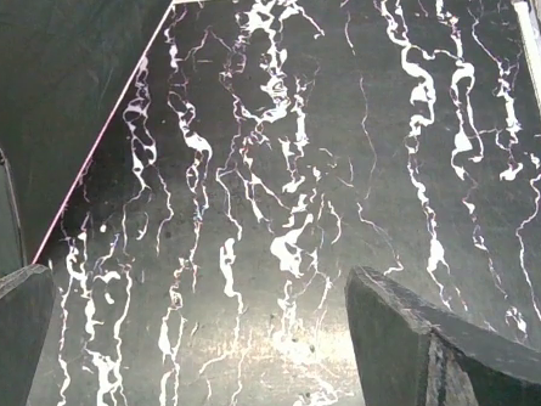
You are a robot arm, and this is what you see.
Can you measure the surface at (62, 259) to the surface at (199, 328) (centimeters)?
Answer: 14.8
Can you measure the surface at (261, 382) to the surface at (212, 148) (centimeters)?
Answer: 22.1
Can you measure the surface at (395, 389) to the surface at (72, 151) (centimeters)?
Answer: 37.1
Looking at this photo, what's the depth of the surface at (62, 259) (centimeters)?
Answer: 47.8
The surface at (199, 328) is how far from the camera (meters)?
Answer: 0.448
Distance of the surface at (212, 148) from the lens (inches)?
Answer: 20.1
